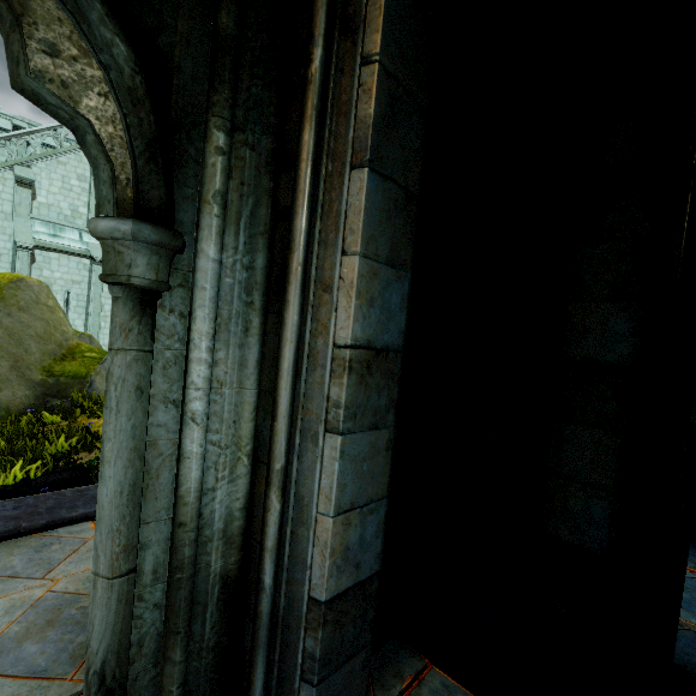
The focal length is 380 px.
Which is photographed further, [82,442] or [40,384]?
[40,384]

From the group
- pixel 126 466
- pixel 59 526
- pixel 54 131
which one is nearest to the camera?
pixel 126 466

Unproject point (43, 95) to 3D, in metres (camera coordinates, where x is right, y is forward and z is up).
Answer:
(-0.83, 1.05, 0.68)

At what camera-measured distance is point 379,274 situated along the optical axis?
147 centimetres

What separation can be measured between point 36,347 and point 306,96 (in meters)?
10.9

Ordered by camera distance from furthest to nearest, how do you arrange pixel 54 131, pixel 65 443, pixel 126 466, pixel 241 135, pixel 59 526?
1. pixel 54 131
2. pixel 65 443
3. pixel 59 526
4. pixel 241 135
5. pixel 126 466

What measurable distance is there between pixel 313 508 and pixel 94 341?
15.6 meters

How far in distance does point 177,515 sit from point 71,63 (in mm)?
1399

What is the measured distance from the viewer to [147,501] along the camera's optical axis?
1310 millimetres

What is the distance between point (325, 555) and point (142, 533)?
653 millimetres

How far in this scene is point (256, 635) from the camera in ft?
4.48

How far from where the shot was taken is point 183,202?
1332 mm

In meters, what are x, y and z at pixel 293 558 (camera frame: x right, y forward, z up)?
(-0.21, 1.41, -0.80)

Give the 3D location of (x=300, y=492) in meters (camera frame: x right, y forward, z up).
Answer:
(-0.18, 1.41, -0.54)

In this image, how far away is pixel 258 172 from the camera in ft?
4.50

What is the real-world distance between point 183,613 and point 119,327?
3.32 ft

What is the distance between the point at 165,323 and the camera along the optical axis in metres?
1.31

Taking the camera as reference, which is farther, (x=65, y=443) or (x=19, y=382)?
(x=19, y=382)

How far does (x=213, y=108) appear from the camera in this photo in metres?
1.27

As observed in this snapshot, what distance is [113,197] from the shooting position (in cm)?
118

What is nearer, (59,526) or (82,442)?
(59,526)

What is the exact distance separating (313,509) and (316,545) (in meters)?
0.14

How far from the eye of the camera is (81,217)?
20935mm
